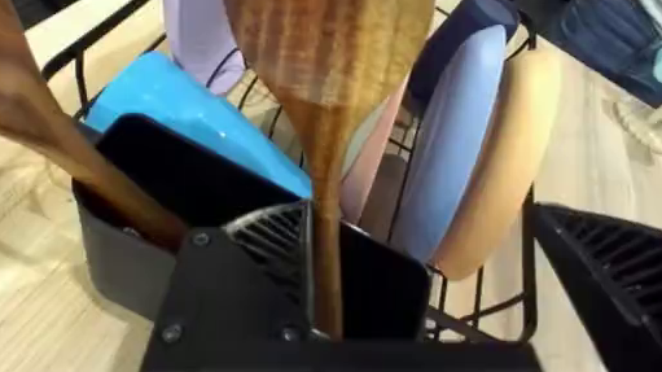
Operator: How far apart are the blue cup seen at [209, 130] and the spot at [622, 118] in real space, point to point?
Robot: Around 24.8 in
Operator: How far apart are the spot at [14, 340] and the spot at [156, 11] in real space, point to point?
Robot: Around 12.0 in
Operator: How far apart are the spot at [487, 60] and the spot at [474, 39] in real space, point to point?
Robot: Around 1.3 in
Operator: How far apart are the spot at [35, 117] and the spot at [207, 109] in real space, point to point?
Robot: Around 5.2 in
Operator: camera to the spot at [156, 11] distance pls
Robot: Around 17.0 in
